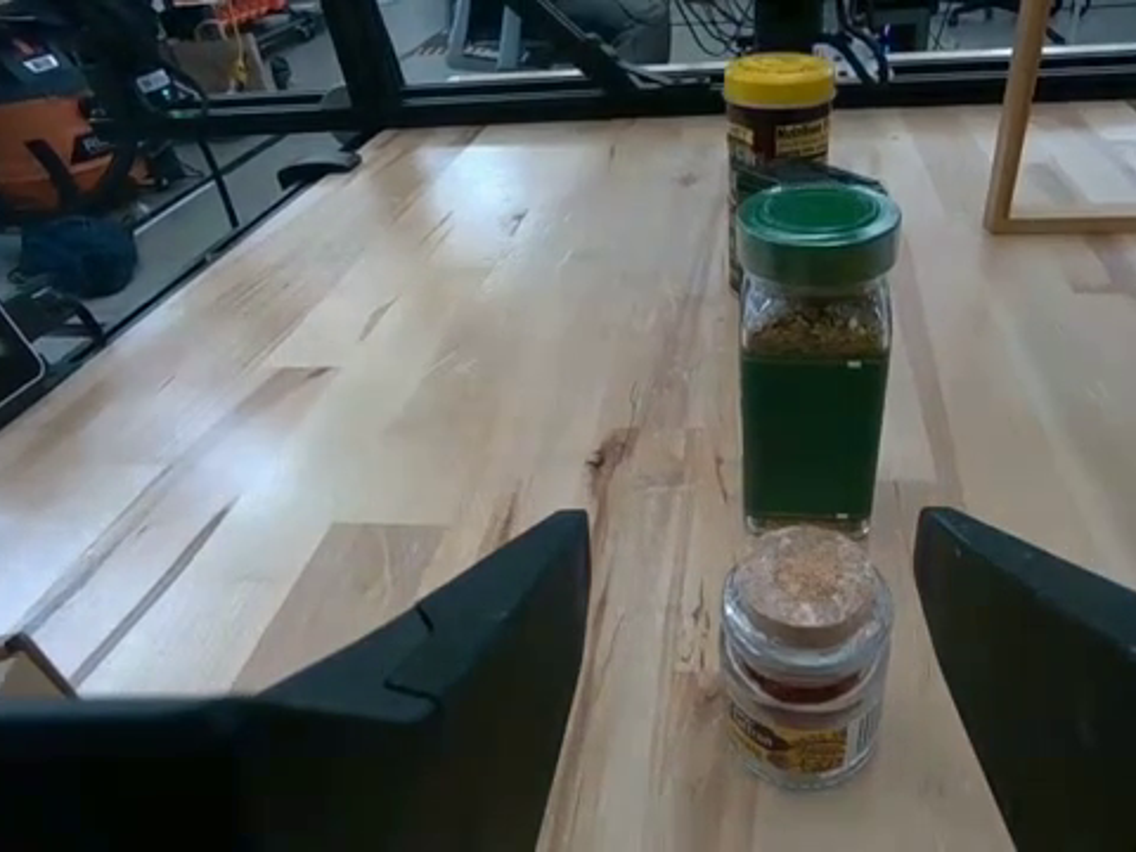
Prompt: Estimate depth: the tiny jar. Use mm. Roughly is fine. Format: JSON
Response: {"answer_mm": 168}

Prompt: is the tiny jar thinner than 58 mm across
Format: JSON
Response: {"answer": true}

